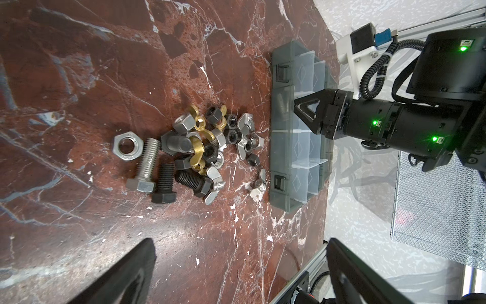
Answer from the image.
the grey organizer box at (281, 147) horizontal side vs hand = right
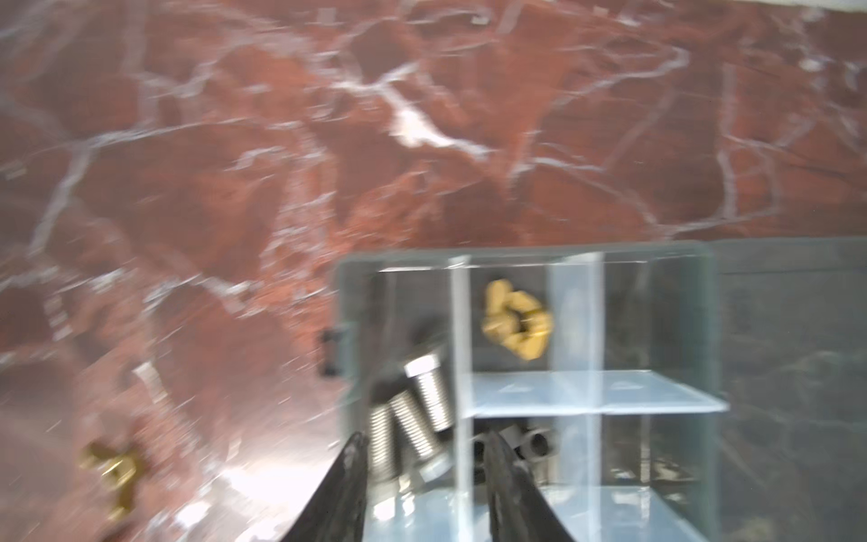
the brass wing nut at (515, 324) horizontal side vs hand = right
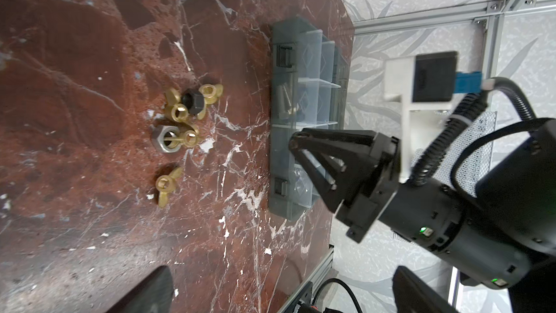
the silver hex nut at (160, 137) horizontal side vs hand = left
